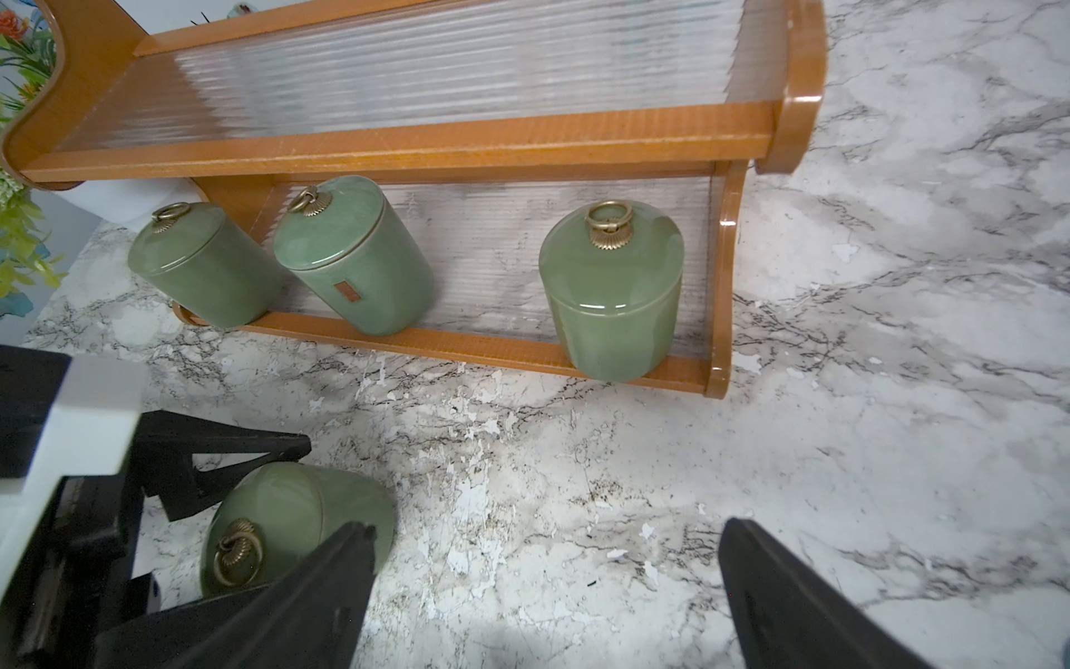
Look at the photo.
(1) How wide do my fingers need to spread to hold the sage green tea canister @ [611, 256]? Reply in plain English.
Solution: For the sage green tea canister @ [611, 256], the width is 6.8 cm.
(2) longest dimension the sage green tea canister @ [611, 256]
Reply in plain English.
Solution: Based on the photo, the length of the sage green tea canister @ [611, 256] is estimated at 9.6 cm.
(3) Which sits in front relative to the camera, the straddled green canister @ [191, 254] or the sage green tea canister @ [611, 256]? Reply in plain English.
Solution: In the depth comparison of the straddled green canister @ [191, 254] and the sage green tea canister @ [611, 256], the closer one is the sage green tea canister.
